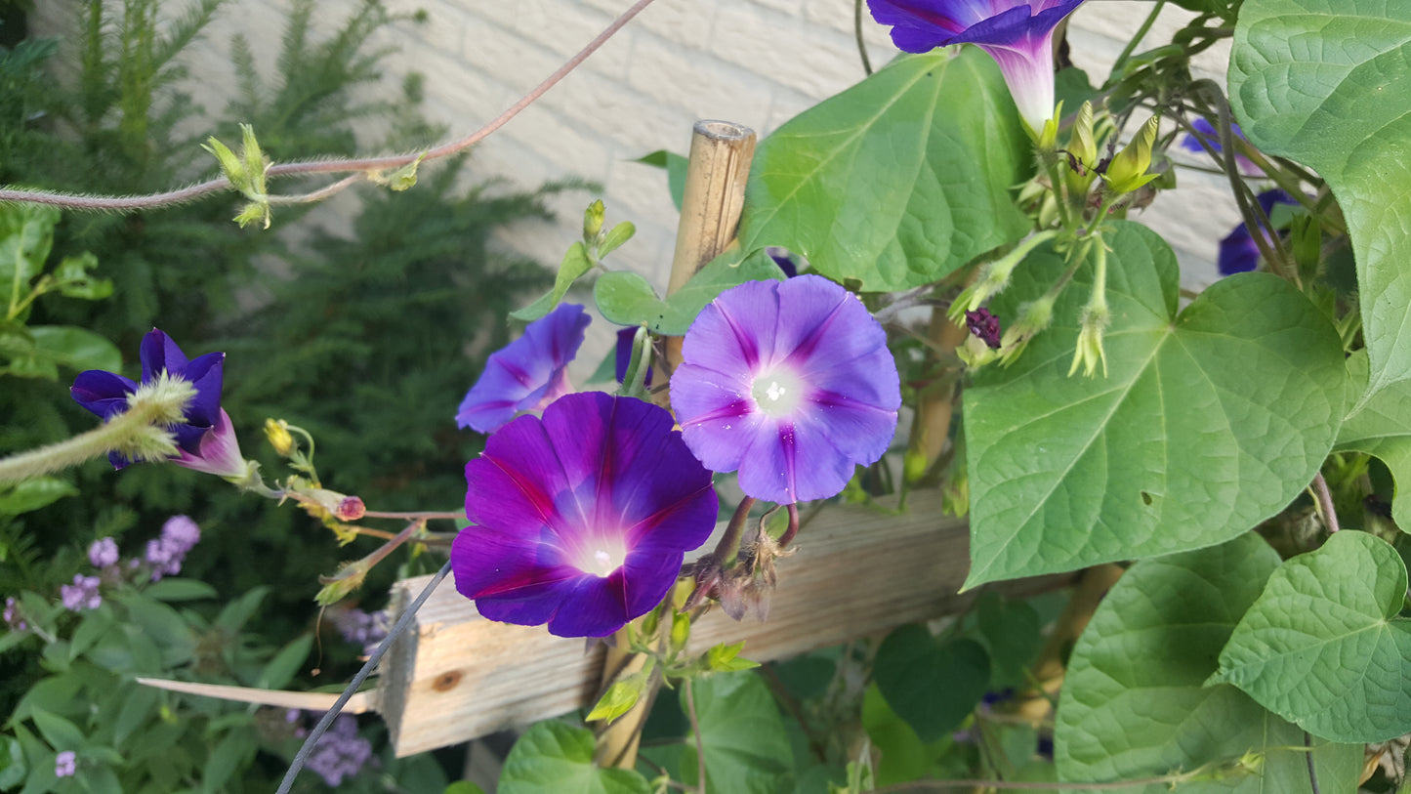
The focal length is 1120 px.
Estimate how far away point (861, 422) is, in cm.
29.4
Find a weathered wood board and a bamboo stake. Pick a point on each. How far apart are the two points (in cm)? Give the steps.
Weathered wood board: at (564, 672), depth ≈ 38.2 cm
Bamboo stake: at (696, 251), depth ≈ 33.2 cm
Difference across the image ≈ 14.3 cm
Depth difference = 38.2 − 33.2 = 5.0 cm
Straight-line distance = √(difference across the image² + depth difference²) = √(14.3² + 5.0²) = 15.1 cm
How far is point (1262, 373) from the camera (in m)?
0.314
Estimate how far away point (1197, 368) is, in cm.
32.4
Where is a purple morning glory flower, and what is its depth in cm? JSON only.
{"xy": [582, 517], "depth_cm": 31.5}
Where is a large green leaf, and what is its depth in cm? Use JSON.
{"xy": [1148, 418], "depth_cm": 31.7}
